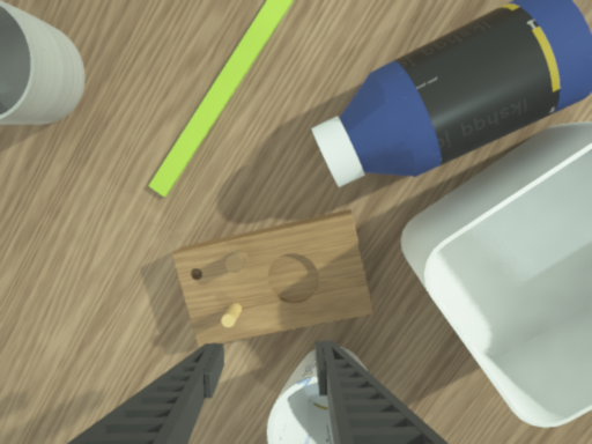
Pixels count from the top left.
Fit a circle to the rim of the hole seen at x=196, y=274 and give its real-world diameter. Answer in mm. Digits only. 6
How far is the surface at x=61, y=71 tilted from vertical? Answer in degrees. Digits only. 2
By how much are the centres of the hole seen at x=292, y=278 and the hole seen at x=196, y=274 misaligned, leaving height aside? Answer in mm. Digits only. 50
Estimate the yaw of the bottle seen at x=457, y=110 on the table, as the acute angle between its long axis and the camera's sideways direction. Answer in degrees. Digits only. 26
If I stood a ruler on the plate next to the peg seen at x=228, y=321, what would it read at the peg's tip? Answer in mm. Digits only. 17
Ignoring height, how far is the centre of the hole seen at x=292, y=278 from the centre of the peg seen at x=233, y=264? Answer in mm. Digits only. 29
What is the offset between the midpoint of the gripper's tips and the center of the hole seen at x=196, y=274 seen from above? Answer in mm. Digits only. 49
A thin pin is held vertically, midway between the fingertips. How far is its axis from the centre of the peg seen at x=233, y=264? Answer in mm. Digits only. 30
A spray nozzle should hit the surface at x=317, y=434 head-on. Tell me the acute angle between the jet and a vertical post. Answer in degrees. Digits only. 78
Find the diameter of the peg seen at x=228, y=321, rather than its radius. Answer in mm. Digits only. 7
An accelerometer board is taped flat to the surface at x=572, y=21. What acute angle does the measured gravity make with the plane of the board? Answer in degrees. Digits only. 76
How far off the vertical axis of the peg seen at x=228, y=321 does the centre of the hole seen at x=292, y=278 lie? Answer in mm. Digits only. 35
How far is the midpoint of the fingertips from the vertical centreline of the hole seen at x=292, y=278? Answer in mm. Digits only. 5
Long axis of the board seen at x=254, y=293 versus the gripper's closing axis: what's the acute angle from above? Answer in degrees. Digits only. 12
